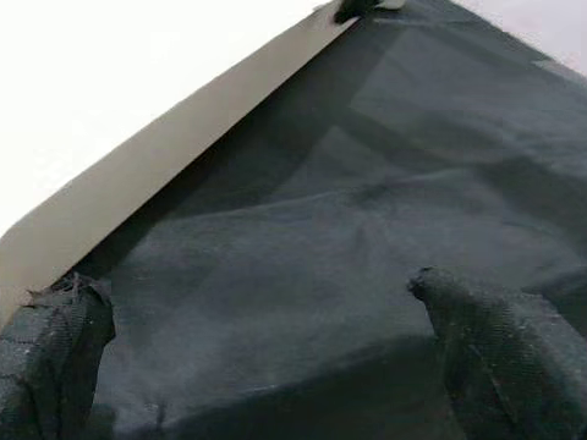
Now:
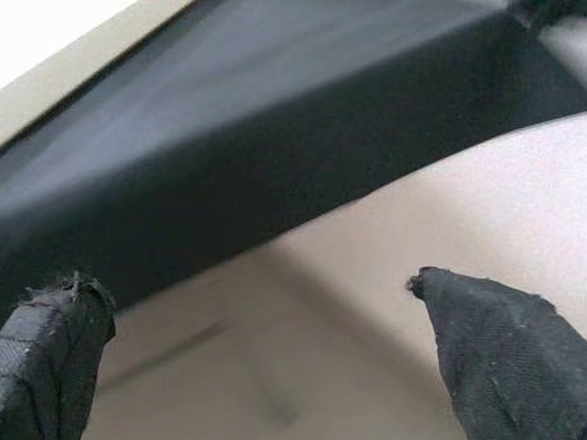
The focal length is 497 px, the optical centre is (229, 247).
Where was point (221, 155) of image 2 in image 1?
hidden
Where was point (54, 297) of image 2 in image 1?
on the gripper
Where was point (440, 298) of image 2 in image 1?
on the gripper
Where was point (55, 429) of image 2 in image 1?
on the gripper
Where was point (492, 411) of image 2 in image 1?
on the gripper
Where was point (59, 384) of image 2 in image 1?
on the gripper
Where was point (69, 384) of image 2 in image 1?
on the gripper
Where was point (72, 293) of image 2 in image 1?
on the gripper
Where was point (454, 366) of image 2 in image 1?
on the gripper
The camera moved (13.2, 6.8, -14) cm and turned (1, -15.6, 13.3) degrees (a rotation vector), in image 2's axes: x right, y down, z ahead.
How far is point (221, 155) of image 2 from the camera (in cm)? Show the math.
In image 1: hidden, so can't triangulate
Depth by eye ≈ 27.0 cm
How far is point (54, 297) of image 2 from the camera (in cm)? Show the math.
In image 1: it moves with the camera, so can't triangulate
Depth by eye ≈ 8.7 cm
